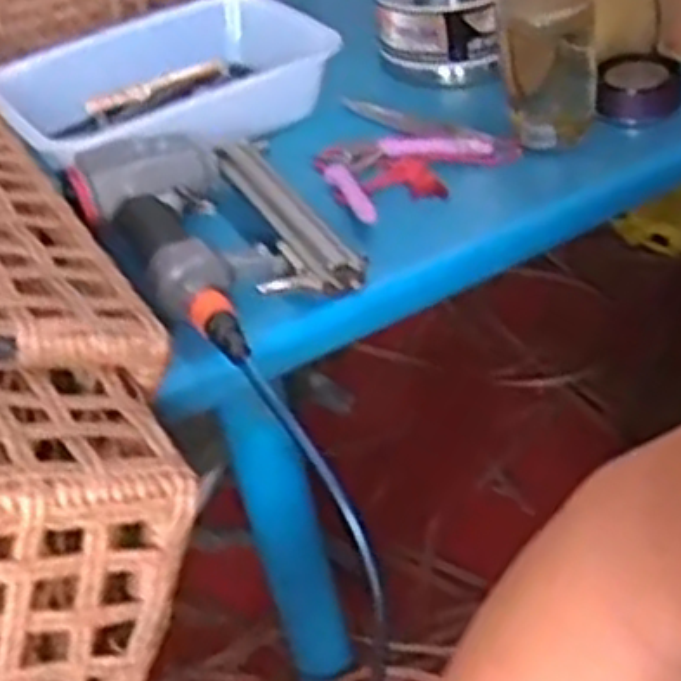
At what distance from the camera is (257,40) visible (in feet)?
3.673

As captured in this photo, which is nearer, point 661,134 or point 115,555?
point 115,555

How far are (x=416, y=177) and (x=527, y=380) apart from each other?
64.0cm

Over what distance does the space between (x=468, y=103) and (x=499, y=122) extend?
5.3cm

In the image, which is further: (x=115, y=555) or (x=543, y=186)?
(x=543, y=186)

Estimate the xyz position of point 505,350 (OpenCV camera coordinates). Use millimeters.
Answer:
(239, 14, 1565)

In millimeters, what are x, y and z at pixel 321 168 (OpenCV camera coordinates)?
(-16, -149, 939)

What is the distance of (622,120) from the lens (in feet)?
3.100

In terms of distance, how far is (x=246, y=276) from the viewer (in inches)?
31.01

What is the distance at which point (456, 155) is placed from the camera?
0.928 metres

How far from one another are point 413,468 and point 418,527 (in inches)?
3.28

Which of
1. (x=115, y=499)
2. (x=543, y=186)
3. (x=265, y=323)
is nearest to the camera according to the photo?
(x=115, y=499)

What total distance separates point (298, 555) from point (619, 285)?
0.906 meters

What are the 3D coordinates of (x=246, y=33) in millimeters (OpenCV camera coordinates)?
(-96, -318, 1119)

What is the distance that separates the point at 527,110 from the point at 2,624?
60.7 cm

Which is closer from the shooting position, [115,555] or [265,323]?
[115,555]

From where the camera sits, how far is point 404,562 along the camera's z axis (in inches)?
49.06

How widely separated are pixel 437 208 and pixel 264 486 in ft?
0.878

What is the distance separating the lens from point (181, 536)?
1.865 ft

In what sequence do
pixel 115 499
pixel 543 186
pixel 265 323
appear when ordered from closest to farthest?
pixel 115 499 → pixel 265 323 → pixel 543 186

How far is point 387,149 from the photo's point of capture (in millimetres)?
943

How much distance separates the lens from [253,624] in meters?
1.183

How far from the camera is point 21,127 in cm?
94.4
